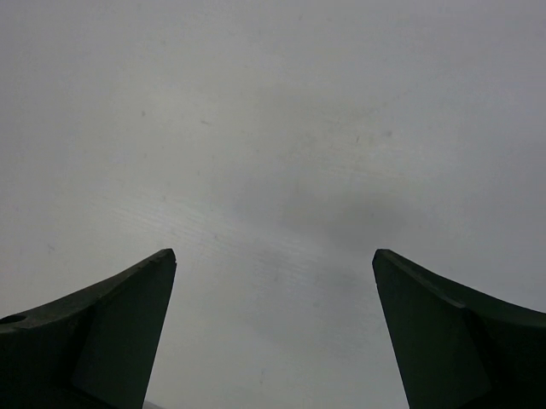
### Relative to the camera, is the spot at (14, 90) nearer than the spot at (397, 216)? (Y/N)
N

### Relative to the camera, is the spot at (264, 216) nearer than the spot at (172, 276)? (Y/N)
N

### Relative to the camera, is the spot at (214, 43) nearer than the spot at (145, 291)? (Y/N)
N

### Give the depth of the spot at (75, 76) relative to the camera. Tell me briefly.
30.5 centimeters, roughly.

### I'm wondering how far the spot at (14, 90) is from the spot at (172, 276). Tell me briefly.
30.5 centimeters or so.

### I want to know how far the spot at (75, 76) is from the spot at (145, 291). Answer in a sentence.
That's roughly 27.8 centimeters.

